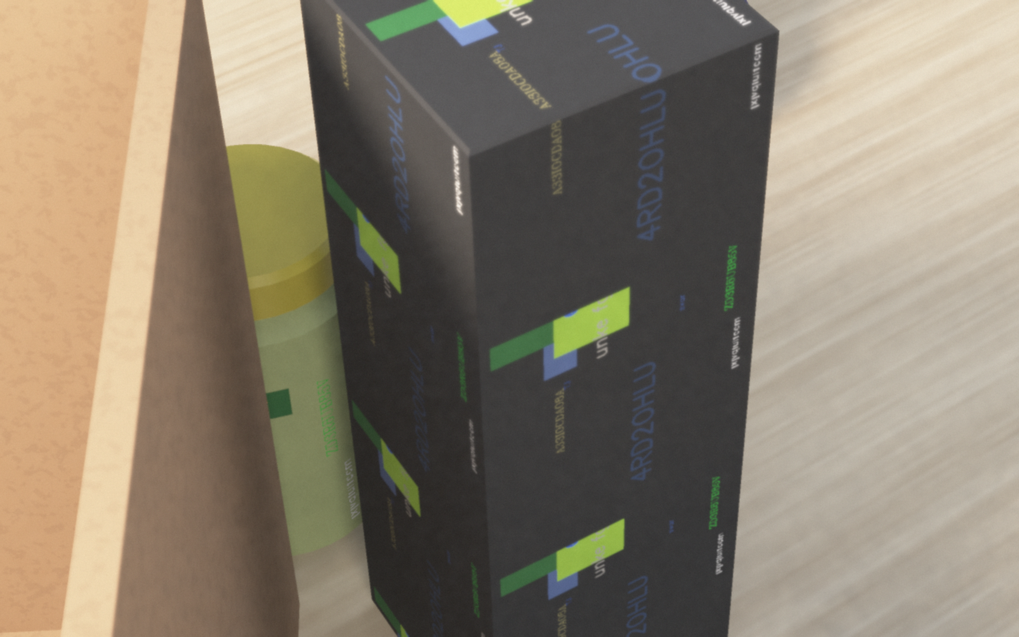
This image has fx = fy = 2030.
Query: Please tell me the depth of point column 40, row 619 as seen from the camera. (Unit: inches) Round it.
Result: 22
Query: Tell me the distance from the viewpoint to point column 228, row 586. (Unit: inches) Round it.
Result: 16
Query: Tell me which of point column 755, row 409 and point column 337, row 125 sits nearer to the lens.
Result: point column 337, row 125
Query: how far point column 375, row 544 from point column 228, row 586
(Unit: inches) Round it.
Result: 5
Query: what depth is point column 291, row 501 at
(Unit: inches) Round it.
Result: 22
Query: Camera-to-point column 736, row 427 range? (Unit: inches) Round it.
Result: 19
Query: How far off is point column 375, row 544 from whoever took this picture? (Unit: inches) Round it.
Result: 21
